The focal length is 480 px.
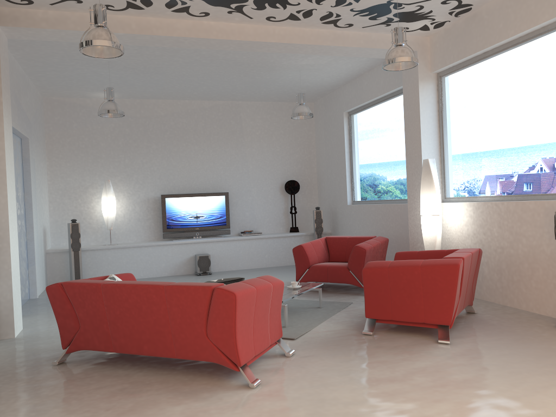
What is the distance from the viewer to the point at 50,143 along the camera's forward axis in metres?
9.15

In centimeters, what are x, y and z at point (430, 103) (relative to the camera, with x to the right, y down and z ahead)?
(211, -145, 667)

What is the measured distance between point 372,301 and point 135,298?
2.25 meters

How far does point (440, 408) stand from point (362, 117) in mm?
6640

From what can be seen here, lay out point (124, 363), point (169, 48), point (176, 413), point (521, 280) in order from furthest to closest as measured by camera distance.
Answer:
1. point (169, 48)
2. point (521, 280)
3. point (124, 363)
4. point (176, 413)

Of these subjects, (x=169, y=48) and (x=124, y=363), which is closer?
(x=124, y=363)

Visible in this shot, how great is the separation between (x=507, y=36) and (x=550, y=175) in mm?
1617

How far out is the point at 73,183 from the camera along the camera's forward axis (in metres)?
9.26

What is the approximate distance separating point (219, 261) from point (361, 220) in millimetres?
2899

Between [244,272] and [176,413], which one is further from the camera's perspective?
[244,272]

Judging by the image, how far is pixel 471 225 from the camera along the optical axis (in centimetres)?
603

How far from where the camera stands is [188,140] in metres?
9.93

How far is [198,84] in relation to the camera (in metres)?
8.67

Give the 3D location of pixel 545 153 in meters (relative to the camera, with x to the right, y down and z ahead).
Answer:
(2.82, -0.58, 5.08)

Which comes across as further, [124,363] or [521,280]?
[521,280]

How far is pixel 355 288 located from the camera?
7.08 metres

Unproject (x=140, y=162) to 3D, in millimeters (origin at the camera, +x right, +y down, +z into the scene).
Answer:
(-2756, -930, 9641)

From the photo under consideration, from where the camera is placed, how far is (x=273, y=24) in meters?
5.94

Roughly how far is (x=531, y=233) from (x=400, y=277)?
174cm

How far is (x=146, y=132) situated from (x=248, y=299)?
22.9 feet

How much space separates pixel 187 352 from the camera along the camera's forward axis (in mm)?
3605

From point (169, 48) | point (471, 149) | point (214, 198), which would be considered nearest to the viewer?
point (471, 149)

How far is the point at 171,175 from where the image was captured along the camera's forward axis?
982 cm
